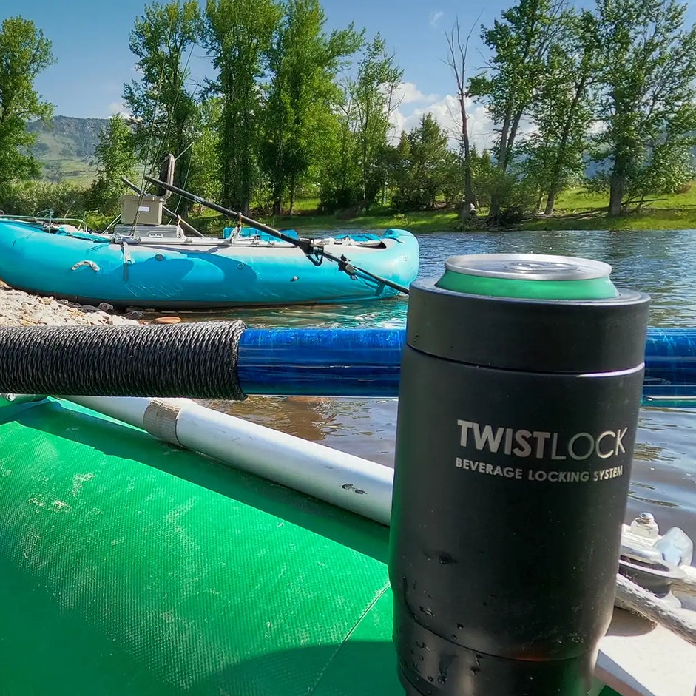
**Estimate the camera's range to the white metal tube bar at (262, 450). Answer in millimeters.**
1060

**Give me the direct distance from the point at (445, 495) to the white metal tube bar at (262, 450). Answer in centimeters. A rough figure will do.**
53

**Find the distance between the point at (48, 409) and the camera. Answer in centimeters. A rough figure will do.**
125

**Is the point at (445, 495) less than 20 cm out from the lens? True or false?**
false

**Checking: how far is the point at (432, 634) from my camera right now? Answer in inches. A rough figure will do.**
23

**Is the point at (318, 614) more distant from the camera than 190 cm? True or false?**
false

